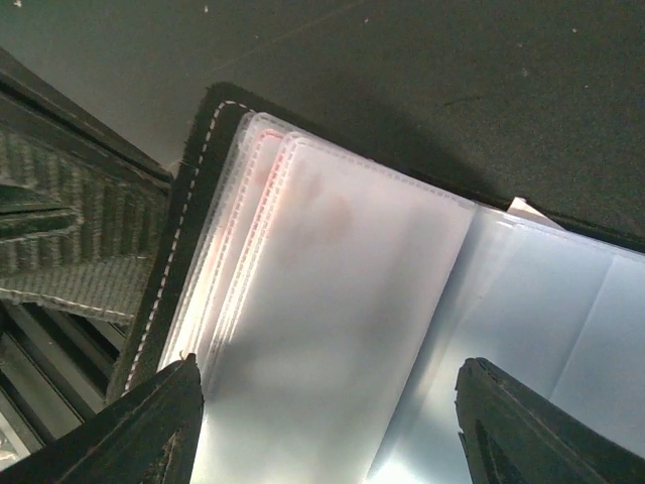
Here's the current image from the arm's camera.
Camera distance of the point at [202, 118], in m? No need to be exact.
0.09 meters.
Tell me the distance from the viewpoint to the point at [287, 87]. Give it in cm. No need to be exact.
15 centimeters.
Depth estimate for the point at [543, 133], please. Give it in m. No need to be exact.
0.11 meters.
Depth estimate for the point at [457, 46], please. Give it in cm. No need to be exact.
12 centimeters.
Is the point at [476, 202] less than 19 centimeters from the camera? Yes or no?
Yes.
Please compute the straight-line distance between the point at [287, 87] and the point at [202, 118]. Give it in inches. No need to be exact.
3 inches.
